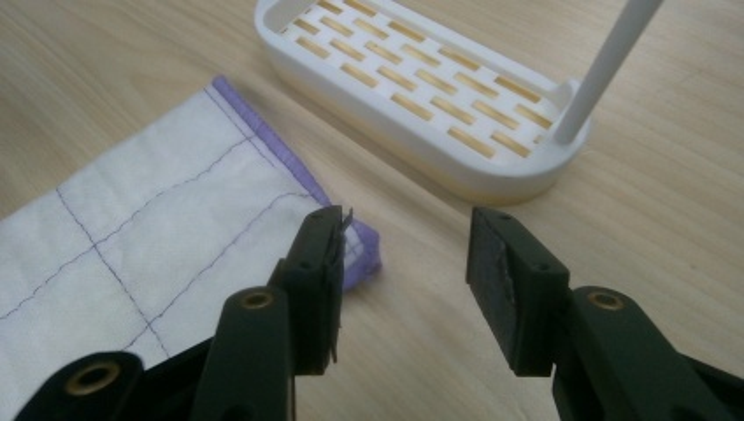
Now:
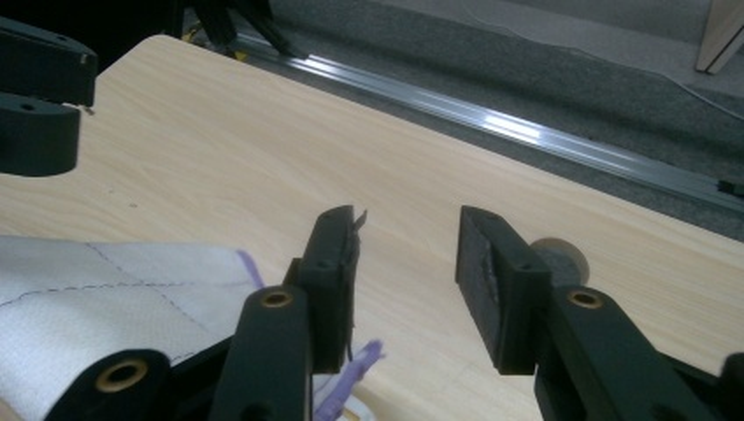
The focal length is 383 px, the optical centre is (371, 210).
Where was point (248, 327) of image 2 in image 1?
on the gripper
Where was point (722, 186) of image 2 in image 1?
out of view
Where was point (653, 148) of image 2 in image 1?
out of view
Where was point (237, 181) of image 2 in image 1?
out of view
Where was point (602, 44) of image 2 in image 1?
out of view
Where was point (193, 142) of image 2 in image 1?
out of view
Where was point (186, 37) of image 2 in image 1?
out of view
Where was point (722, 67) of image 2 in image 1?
out of view
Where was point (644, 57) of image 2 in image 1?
out of view
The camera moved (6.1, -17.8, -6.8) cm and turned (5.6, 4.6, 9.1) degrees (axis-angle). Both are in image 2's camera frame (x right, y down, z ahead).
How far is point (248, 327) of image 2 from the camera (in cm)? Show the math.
In image 1: it moves with the camera, so can't triangulate
Depth by eye ≈ 6.1 cm
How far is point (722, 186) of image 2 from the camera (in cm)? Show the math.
In image 1: out of view, so can't triangulate
Depth by eye ≈ 98.3 cm
